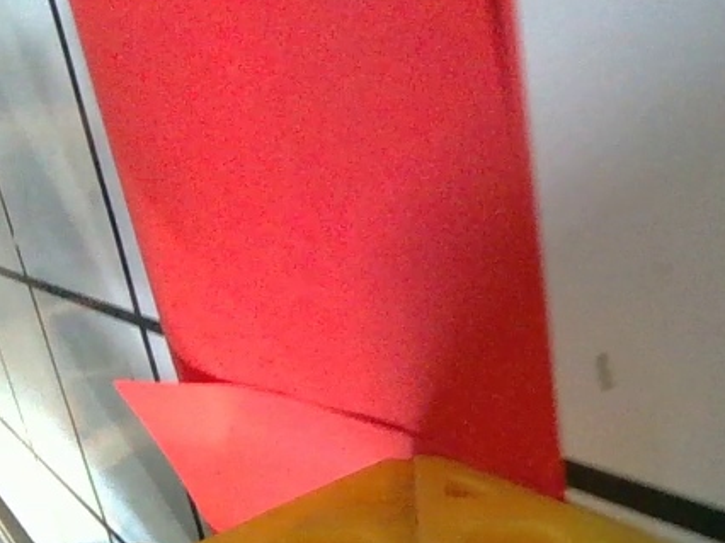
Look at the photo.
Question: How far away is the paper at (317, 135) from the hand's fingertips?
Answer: 5.1 cm

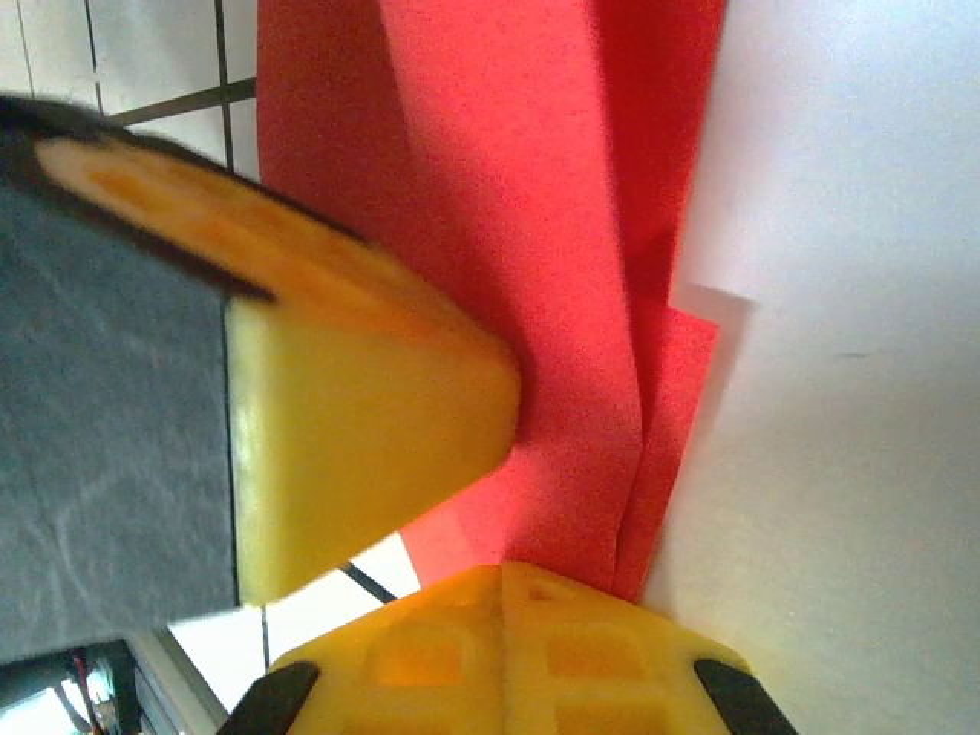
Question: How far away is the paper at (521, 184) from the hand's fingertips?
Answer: 6.1 cm

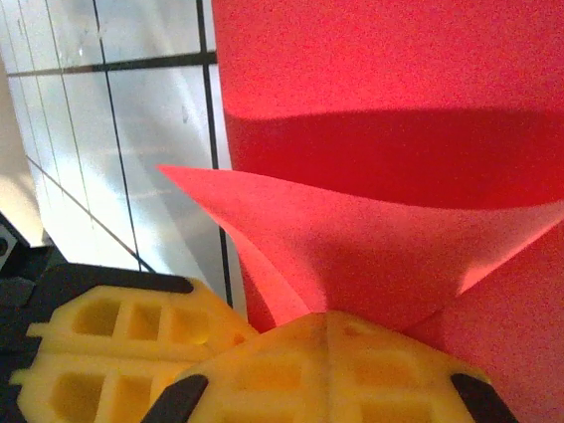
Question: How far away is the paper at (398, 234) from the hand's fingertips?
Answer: 3.7 cm

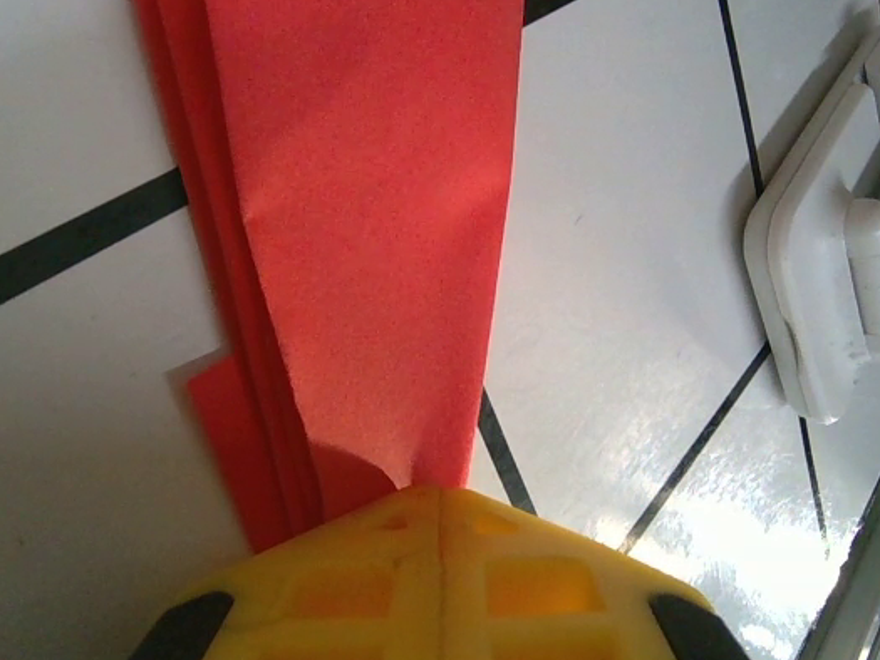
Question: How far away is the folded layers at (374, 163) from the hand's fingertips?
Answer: 5.1 cm

